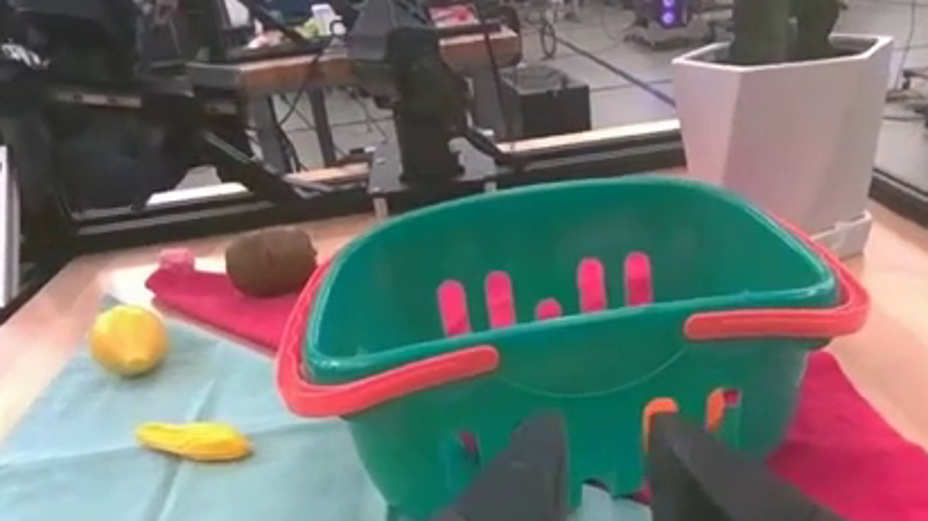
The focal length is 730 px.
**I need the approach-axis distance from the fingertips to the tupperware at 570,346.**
Around 148 millimetres

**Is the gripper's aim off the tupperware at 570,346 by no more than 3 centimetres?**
No

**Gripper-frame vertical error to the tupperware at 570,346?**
Down by 45 millimetres

